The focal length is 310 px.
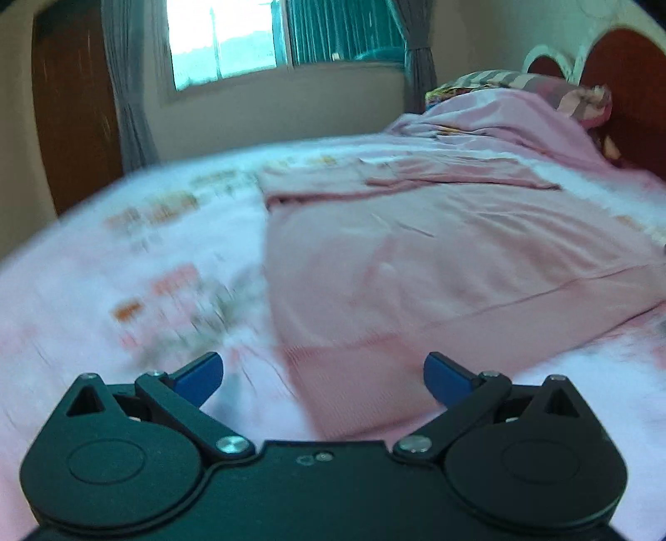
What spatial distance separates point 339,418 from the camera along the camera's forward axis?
12.6cm

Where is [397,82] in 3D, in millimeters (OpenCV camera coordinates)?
(457, -1293, 1660)

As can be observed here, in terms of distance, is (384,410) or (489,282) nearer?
(384,410)

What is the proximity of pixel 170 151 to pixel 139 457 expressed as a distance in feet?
6.863

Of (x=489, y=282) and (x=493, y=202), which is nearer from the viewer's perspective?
(x=489, y=282)

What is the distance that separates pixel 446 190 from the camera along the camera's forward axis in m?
0.385

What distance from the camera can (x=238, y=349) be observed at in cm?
17.0

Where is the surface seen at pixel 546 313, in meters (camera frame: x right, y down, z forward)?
(0.145, 0.020, 0.166)

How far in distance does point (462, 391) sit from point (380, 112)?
2.014m

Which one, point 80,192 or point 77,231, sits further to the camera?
point 80,192

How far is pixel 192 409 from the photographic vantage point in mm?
71

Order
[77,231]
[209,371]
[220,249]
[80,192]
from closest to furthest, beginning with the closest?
[209,371]
[220,249]
[77,231]
[80,192]

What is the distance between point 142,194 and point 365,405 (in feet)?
2.595

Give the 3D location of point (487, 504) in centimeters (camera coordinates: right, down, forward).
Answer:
(2.9, 3.9, 3.9)

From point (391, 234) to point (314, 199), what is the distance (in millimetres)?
157

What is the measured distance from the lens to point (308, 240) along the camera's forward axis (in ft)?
0.904

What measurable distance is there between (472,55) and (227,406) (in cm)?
235.1

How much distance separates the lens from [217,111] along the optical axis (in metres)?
1.624

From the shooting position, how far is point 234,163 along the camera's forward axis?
0.850 m

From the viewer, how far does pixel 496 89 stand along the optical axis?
28.62 inches

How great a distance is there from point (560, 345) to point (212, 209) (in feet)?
1.476

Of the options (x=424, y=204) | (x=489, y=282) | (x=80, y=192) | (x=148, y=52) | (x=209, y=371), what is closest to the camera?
(x=209, y=371)

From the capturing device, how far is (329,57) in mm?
1682
